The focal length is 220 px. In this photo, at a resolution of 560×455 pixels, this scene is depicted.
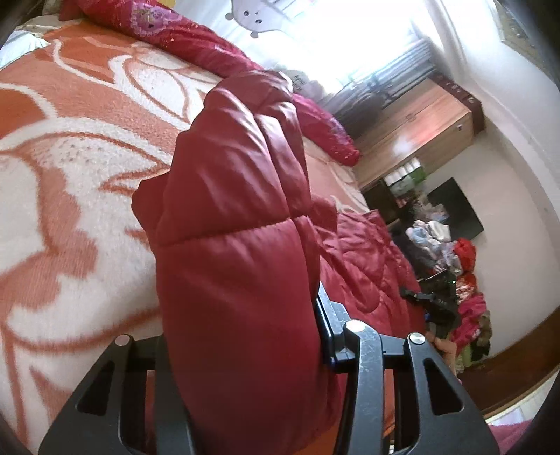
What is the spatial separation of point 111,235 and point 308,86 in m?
1.52

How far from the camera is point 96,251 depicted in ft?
0.60

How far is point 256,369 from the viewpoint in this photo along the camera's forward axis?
0.191 ft

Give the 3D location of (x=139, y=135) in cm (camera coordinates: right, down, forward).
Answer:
(-22.1, -15.9, 29.5)

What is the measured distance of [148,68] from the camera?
1.304 ft

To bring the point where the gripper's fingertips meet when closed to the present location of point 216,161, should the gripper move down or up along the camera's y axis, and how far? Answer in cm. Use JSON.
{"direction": "up", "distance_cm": 5.9}

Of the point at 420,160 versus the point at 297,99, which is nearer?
the point at 297,99

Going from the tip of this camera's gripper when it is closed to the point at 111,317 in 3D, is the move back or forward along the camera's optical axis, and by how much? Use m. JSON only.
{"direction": "forward", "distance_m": 0.031}

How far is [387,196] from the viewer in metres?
1.94

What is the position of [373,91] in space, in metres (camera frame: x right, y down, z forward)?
(1.165, -1.546, 1.850)

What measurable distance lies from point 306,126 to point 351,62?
167.3 cm

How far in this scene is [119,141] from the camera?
0.853 ft

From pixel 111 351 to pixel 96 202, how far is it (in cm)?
22.7

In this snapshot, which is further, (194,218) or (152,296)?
(152,296)

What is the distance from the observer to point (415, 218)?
5.429ft

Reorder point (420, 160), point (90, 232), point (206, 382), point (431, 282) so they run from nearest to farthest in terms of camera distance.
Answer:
1. point (206, 382)
2. point (90, 232)
3. point (431, 282)
4. point (420, 160)

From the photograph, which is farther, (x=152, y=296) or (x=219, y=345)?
(x=152, y=296)

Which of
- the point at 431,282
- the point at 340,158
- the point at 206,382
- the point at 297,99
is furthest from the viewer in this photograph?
the point at 340,158

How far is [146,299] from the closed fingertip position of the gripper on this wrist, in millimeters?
157

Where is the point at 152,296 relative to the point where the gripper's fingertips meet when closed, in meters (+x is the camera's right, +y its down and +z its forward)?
(-0.130, 0.040, 0.076)

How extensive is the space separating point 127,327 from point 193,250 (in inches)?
7.21

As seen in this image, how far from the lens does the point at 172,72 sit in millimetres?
462

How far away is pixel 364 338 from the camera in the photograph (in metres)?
0.07

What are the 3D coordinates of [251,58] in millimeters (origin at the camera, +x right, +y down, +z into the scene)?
(-119, -1110, 1080)

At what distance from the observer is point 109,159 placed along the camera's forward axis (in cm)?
23.7

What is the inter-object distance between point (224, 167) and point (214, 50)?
86.8 cm

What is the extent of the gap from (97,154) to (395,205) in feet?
7.23
